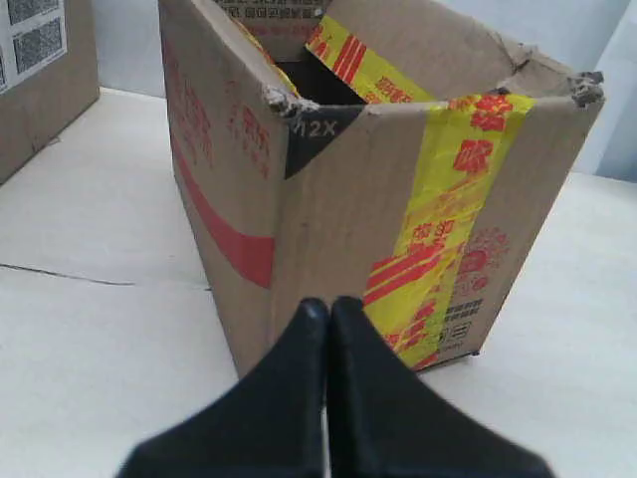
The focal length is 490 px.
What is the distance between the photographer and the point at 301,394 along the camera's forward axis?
72 mm

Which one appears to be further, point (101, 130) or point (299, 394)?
point (101, 130)

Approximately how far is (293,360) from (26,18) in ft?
1.59

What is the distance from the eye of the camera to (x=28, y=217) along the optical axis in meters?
0.43

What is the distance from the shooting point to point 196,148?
0.34m

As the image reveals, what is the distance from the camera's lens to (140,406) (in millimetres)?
302

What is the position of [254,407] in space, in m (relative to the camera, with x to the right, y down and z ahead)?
(-0.009, 0.026, 0.068)

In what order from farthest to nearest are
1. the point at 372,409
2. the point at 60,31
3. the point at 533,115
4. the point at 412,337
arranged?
the point at 60,31 > the point at 412,337 > the point at 533,115 > the point at 372,409

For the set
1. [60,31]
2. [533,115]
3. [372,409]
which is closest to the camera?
[372,409]

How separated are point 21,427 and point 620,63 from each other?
715 millimetres

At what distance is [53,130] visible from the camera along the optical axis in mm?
528

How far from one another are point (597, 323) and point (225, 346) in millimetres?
327

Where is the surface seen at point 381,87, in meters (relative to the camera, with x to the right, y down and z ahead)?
(0.050, -0.102, 0.381)

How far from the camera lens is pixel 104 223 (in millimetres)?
438

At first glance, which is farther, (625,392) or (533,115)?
(625,392)

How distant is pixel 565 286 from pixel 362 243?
0.34 metres

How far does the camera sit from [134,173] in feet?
1.68

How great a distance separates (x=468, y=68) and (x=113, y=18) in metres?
0.50

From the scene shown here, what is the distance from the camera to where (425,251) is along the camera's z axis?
0.25m

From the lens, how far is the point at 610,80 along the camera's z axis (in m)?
0.63

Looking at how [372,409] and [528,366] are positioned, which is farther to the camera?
[528,366]

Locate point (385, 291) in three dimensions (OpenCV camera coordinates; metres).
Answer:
(0.036, 0.039, 0.261)

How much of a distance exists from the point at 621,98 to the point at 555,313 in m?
0.36
